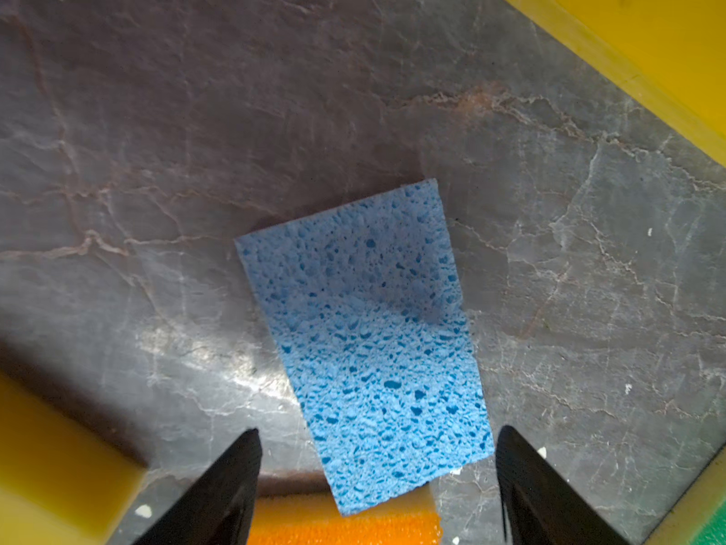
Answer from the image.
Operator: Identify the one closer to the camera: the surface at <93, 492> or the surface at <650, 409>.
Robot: The surface at <93, 492>.
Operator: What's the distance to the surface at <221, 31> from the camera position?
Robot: Around 107 mm.
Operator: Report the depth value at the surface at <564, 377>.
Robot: Around 154 mm.
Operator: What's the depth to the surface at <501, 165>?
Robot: Around 128 mm.
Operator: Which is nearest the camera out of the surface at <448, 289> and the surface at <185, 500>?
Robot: The surface at <185, 500>.
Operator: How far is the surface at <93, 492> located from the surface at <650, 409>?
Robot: Around 264 mm.
